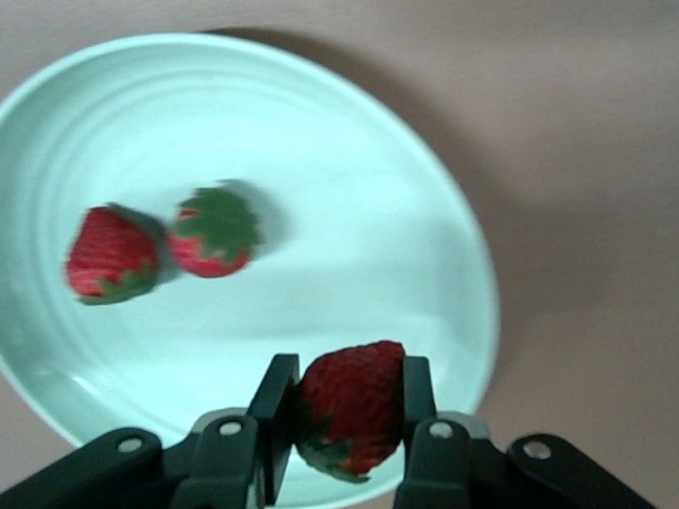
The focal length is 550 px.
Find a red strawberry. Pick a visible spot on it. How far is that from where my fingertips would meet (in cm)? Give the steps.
Where the fingertips would meet: at (349, 407), depth: about 16.4 cm
Red strawberry: at (348, 404), depth: about 13.5 cm
Forward = object depth - fingertip depth = 13.5 - 16.4 = -2.9 cm
Right of the fingertips: about 0.2 cm
Down from the fingertips: about -1.2 cm
Total distance = sqrt(forward^2 + right^2 + down^2) = sqrt((-2.9)^2 + 0.2^2 + (-1.2)^2) = 3.1 cm
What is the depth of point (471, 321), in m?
0.196
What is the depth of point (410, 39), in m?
0.179
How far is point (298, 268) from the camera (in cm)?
20.9
